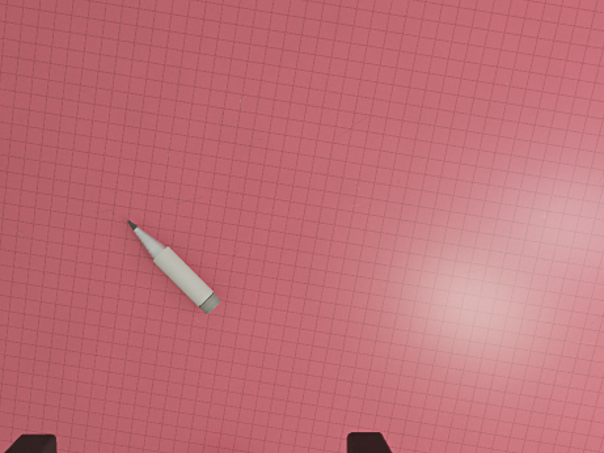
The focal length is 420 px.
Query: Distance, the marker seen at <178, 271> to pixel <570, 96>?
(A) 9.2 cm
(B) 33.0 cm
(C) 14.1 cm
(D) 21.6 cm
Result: (B)
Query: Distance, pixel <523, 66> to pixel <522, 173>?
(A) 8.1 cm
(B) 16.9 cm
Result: (A)
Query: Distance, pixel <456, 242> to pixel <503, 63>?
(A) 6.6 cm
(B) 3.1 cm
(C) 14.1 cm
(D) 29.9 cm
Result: (C)
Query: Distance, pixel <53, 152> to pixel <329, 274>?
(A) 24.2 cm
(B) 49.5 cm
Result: (A)
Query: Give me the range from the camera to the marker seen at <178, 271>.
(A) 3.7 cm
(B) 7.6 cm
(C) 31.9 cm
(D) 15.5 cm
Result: (C)
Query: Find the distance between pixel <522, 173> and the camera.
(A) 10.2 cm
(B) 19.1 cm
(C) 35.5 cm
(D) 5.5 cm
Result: (C)
